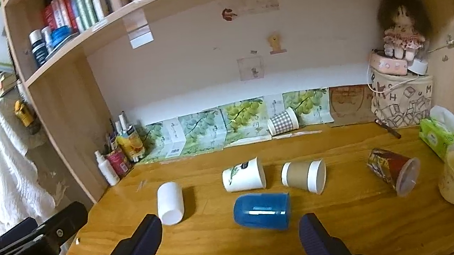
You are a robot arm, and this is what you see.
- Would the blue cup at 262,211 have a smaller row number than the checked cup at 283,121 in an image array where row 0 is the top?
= no
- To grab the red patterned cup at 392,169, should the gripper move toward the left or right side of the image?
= right
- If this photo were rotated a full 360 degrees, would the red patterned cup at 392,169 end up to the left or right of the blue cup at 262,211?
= right
